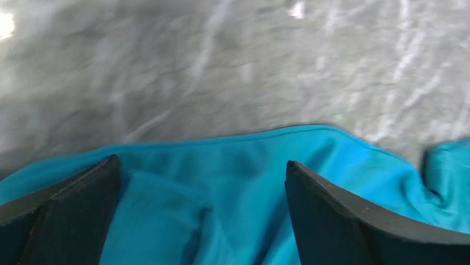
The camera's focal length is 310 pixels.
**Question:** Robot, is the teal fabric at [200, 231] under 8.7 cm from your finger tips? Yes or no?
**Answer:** Yes.

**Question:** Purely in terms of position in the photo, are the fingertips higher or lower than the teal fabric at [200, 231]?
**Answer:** Higher.

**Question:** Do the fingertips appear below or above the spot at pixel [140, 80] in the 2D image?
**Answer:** Below.

